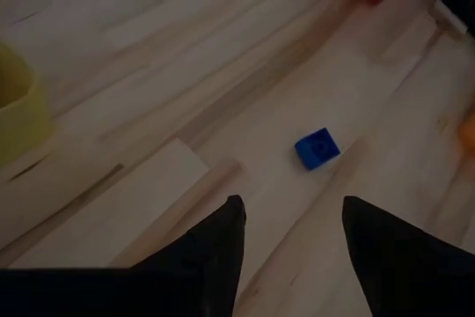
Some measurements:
How much is the width of the lone small blue brick?
(a) 4.0 cm (b) 6.3 cm (c) 9.8 cm
Answer: a
